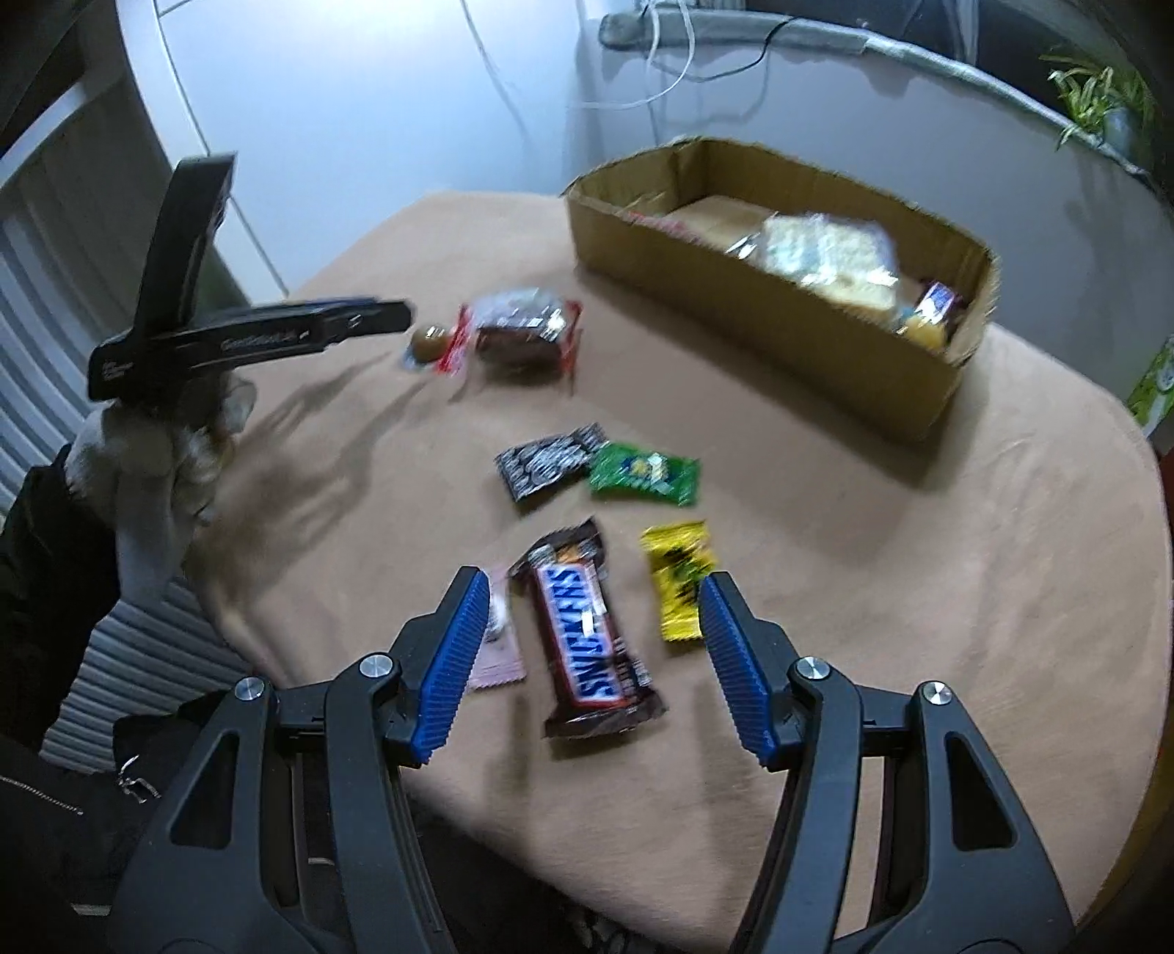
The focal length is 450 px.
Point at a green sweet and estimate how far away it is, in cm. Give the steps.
Location: (621, 465)
Endpoints: (592, 465), (698, 481)
Apparent size = √((698 − 592)² + (481 − 465)²) = 107 px
Physical size ≈ 4.8 cm
Depth = focal length × physical size / apparent size = 450 × 4.8 / 107 = 20.2 cm
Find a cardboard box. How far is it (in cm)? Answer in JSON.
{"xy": [837, 356], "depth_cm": 18.6}
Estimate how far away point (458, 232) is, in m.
0.38
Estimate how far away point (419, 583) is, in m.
0.19
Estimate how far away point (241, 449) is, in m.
0.26
